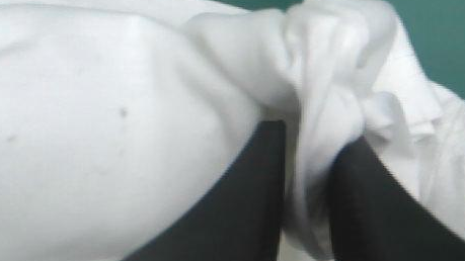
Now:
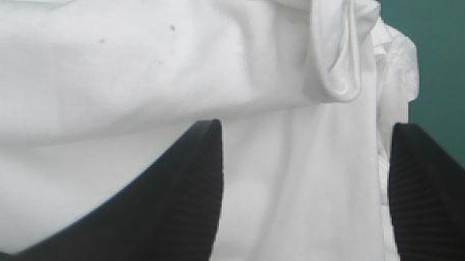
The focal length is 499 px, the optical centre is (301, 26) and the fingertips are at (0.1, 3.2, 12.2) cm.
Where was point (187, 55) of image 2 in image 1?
[144, 159]
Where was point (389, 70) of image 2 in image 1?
[443, 156]
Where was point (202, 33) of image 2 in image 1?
[165, 124]
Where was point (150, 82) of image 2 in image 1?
[83, 204]
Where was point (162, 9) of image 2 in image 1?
[109, 82]
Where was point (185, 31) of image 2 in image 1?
[142, 119]
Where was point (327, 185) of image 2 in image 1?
out of view
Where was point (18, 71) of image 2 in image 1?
out of view
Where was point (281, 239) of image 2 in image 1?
out of view
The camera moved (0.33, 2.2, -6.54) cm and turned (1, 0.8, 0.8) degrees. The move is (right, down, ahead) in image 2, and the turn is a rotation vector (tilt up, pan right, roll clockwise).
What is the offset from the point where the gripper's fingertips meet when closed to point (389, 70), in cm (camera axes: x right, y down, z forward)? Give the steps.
Same point in image 1: (443, 156)
Lens distortion: small
With the camera's turn undone = (443, 156) rotated by (-1, -0.8, -0.8) degrees = (438, 163)
Parallax in y = 163 − 70 = 93 px
Pixels from centre = 163 − 26 = 137 px
Depth = (focal length × move down − pixels from centre × move ahead) / parallax = (499 × 2.2 − 137 × (-6.54)) / 93 = (1097.8 − (-895.98)) / 93 = 1993.78 / 93 = 21.4 cm
Right of the camera = (x − centre x) × depth / focal length = (389 − 301) × 21.4 / 499 = 3.8 cm
Down from the camera = (y − centre y) × depth / focal length = (70 − 26) × 21.4 / 499 = 1.9 cm
Offset = (right, down, depth) − fingertips = (3.8, 1.9, 21.4) − (0.1, 3.2, 12.2) = (3.7, -1.3, 9.2) cm
Between the fingers? no
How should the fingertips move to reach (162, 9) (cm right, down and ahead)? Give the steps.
Same point in image 1: (109, 82)
Lens distortion: small
With the camera's turn undone = (109, 82) rotated by (-1, -0.8, -0.8) degrees = (101, 94)
Parallax in y = 94 − 9 = 85 px
Pixels from centre = 94 − 26 = 68 px
Depth = (focal length × move down − pixels from centre × move ahead) / parallax = (499 × 2.2 − 68 × (-6.54)) / 85 = (1097.8 − (-444.72)) / 85 = 1542.52 / 85 = 18.1 cm
Right of the camera = (x − centre x) × depth / focal length = (162 − 301) × 18.1 / 499 = -5.0 cm
Down from the camera = (y − centre y) × depth / focal length = (9 − 26) × 18.1 / 499 = -0.6 cm
Offset = (right, down, depth) − fingertips = (-5.0, -0.6, 18.1) − (0.1, 3.2, 12.2) = (-5.1, -3.8, 5.9) cm
Between the fingers? no
